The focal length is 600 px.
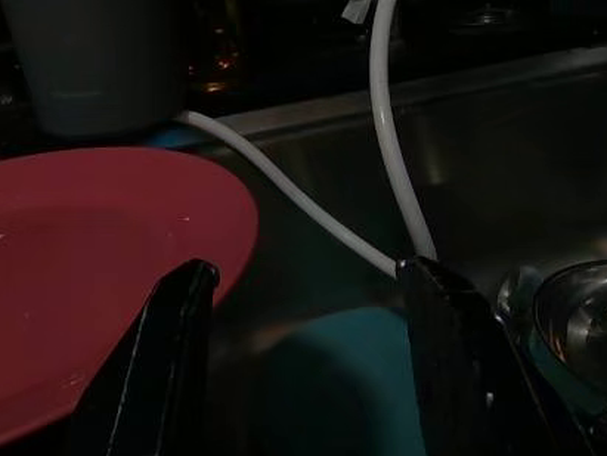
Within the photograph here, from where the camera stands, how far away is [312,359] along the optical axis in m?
0.50

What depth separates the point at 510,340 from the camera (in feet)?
0.27

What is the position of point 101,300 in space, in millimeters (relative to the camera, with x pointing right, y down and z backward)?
(-78, 28, -233)

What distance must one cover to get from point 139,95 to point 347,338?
0.26 meters

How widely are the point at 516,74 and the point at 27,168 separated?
0.40 m

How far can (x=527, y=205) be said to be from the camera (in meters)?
0.55

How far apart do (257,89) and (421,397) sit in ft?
1.34

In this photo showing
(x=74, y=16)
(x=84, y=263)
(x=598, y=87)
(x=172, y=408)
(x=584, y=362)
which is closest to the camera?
(x=172, y=408)

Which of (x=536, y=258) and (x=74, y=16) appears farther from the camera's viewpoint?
(x=536, y=258)

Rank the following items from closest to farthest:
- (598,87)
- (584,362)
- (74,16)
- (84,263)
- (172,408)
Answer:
(172,408), (84,263), (74,16), (584,362), (598,87)

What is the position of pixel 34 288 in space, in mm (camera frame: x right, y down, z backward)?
(-112, 25, -247)

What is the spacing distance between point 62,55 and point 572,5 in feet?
1.54

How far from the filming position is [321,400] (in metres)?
0.47

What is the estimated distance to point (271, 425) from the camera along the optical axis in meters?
0.44

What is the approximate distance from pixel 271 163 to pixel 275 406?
0.18 m

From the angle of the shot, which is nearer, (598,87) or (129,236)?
(129,236)

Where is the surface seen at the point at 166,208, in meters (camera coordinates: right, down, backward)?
(-0.062, -0.009, -0.273)

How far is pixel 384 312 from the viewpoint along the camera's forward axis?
0.54 meters

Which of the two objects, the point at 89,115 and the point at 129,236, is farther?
the point at 89,115

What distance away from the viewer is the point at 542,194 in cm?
54.8

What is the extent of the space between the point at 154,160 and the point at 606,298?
0.36 meters

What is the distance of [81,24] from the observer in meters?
0.37

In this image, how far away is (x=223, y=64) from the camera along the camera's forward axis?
470mm
